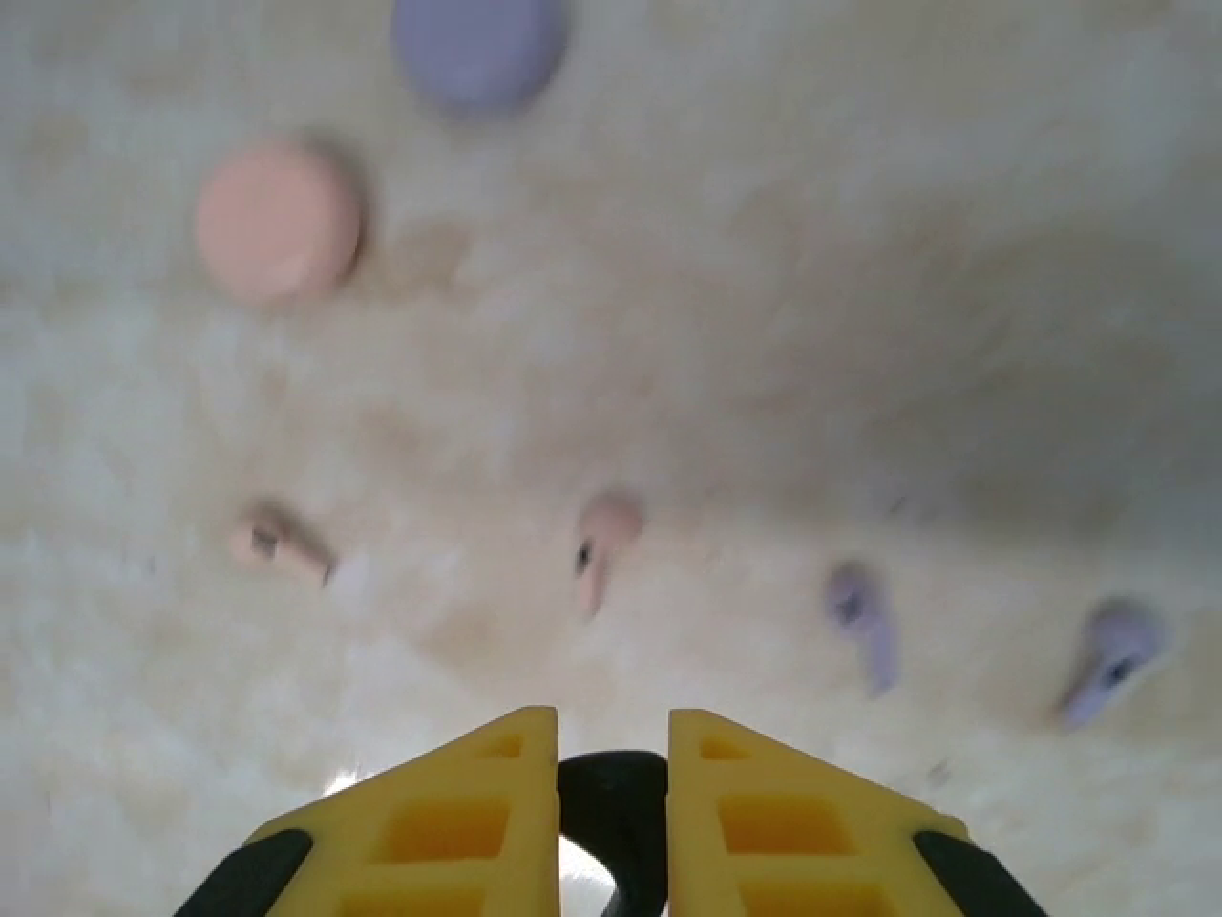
I need the width of the round pale pink charging case. [m] Answer in a sentence.
=> The estimated width of the round pale pink charging case is 0.048 metres.
I need the actual distance from the purple earbud @ (860, 612) to the round pale pink charging case @ (277, 218), not the on-screen one. [m] Answer in a sentence.
=> A straight line from the purple earbud @ (860, 612) to the round pale pink charging case @ (277, 218) would be 0.198 metres long.
